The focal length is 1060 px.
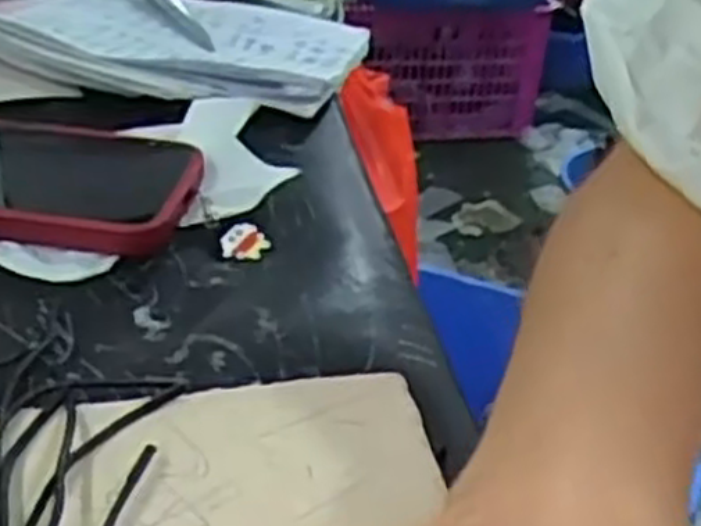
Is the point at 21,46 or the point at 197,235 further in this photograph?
the point at 21,46

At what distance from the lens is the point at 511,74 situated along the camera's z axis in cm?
245.3

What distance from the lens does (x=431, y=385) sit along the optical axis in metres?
0.39

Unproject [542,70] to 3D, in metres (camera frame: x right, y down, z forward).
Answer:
(0.452, -0.455, 2.509)

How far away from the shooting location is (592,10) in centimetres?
31.8

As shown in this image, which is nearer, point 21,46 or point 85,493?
point 85,493

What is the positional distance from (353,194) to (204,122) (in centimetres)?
8.6

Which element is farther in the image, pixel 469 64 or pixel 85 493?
pixel 469 64

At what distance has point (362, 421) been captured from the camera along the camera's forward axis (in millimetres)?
332

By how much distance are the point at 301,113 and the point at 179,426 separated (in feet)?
0.87

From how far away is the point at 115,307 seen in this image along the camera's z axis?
16.43 inches

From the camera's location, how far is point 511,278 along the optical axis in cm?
185.7

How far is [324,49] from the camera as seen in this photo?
624 mm

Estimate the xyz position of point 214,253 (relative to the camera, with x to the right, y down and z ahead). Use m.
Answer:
(-0.057, -0.004, 0.450)

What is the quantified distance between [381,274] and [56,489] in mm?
186

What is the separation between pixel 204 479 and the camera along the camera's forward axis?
30.9 centimetres

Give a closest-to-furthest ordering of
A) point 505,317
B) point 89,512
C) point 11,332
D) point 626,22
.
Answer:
1. point 89,512
2. point 626,22
3. point 11,332
4. point 505,317

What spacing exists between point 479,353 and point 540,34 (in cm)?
121.0

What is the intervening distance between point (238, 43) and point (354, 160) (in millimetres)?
139

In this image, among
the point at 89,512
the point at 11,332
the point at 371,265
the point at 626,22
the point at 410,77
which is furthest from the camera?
the point at 410,77

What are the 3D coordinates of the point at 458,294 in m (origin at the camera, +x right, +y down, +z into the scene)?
(0.148, 0.044, 1.447)

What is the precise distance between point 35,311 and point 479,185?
1882 millimetres

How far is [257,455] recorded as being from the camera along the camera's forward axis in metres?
0.32
